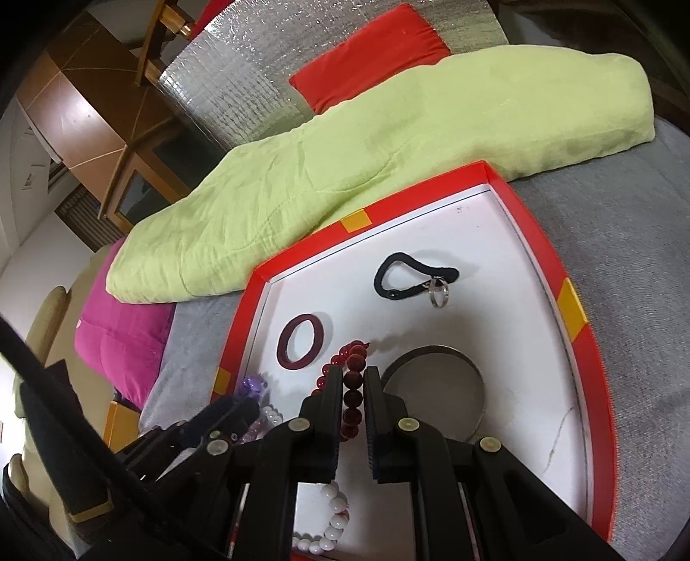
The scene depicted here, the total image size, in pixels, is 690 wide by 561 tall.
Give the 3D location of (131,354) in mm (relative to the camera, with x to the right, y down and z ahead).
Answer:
(-426, 99, 380)

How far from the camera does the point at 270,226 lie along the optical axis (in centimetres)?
25.9

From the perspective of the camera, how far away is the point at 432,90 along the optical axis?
0.200 metres

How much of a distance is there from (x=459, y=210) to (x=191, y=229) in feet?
1.132

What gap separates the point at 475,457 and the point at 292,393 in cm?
15.2

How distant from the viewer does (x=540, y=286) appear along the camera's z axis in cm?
12.6

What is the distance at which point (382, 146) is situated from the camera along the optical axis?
21.4cm

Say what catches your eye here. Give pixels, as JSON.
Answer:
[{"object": "metal bangle", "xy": [435, 349]}]

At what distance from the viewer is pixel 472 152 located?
17.1 centimetres

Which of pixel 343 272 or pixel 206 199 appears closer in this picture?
pixel 343 272

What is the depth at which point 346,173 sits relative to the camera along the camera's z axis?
224mm

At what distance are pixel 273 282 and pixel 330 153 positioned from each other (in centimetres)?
15.5

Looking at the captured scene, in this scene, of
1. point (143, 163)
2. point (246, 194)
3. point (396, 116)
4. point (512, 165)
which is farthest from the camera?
point (143, 163)

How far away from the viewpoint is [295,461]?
0.066m

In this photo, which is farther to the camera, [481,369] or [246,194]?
[246,194]

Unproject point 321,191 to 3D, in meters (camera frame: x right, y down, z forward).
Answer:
(-0.028, -0.107, 0.236)

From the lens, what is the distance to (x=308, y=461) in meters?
0.066

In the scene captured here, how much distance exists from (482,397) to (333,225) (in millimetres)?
191
